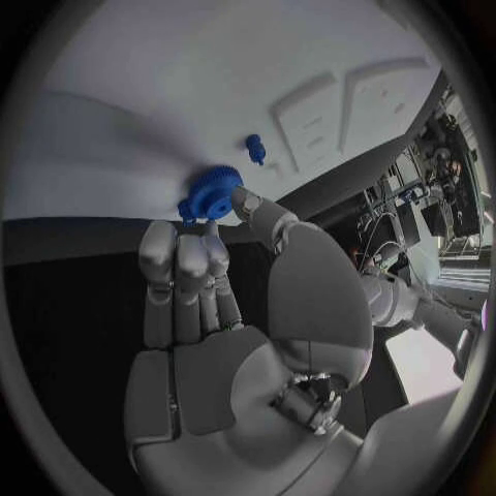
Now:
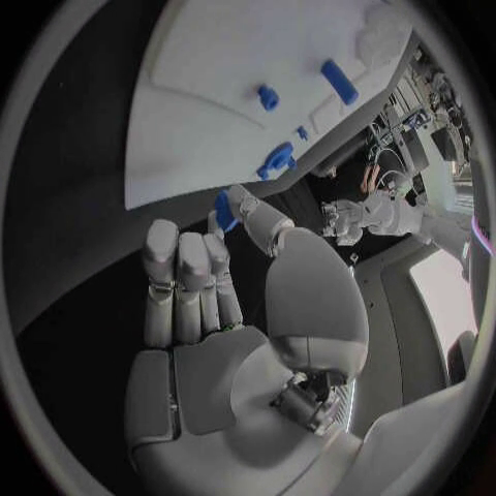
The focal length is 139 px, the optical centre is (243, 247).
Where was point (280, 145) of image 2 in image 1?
[213, 168]
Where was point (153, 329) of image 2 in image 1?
on the gripper
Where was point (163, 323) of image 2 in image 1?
moved
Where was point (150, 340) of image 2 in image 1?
on the gripper
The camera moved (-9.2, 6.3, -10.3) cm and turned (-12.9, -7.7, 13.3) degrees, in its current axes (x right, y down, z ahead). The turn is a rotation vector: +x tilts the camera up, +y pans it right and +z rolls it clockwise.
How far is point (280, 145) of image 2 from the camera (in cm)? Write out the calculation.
Match in image 1: (213, 168)
Lens distortion: too large to triangulate
Estimated depth ≈ 21.1 cm
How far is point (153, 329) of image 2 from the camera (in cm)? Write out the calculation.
Match in image 1: it moves with the camera, so can't triangulate
Estimated depth ≈ 7.1 cm
